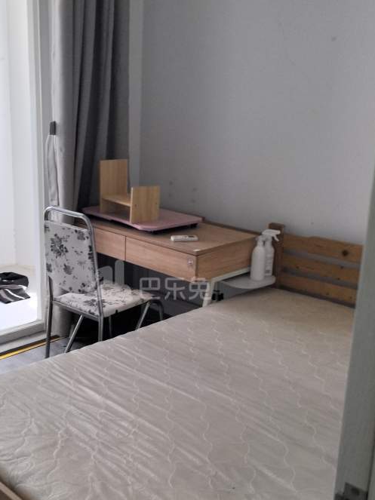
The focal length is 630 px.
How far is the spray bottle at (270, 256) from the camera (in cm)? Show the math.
Edges: (274, 228), (265, 278)
Real size ≈ 26.6 cm
Size in pixels = √((274 - 265)² + (278 - 228)²) = 51 px
Distance from the camera = focal length × real size / size in pixels = 630 × 26.6 / 51 = 328.6 cm
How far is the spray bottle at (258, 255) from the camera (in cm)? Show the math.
Edges: (260, 235), (258, 281)
Real size ≈ 23.2 cm
Size in pixels = √((260 - 258)² + (281 - 235)²) = 46 px
Distance from the camera = focal length × real size / size in pixels = 630 × 23.2 / 46 = 317.7 cm
